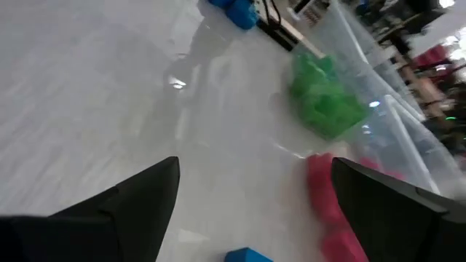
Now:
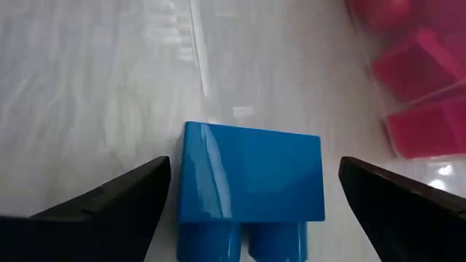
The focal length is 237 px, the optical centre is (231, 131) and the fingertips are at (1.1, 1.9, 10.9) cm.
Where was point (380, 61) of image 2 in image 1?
[324, 241]
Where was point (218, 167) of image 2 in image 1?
out of view
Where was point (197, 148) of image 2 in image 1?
out of view
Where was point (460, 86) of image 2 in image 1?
out of view
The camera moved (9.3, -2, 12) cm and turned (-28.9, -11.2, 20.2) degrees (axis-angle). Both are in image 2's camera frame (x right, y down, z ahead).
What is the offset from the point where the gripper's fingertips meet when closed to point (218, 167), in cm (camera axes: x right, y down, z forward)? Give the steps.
Same point in image 1: out of view, so can't triangulate
Depth by eye ≈ 9.4 cm
Right of the camera = (x − centre x) × depth ÷ focal length = (218 − 231) × 9.4 ÷ 237 = -0.5 cm
Down from the camera = (y − centre y) × depth ÷ focal length = (167 − 131) × 9.4 ÷ 237 = 1.4 cm
Offset = (right, down, depth) − fingertips = (-0.5, 1.4, 9.4) − (1.1, 1.9, 10.9) = (-1.6, -0.5, -1.5) cm
Between the fingers? yes
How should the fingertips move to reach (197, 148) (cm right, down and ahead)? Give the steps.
Same point in image 1: out of view, so can't triangulate
Depth by eye ≈ 9.4 cm
Right of the camera = (x − centre x) × depth ÷ focal length = (197 − 231) × 9.4 ÷ 237 = -1.3 cm
Down from the camera = (y − centre y) × depth ÷ focal length = (148 − 131) × 9.4 ÷ 237 = 0.7 cm
Offset = (right, down, depth) − fingertips = (-1.3, 0.7, 9.4) − (1.1, 1.9, 10.9) = (-2.4, -1.2, -1.5) cm
Between the fingers? maybe
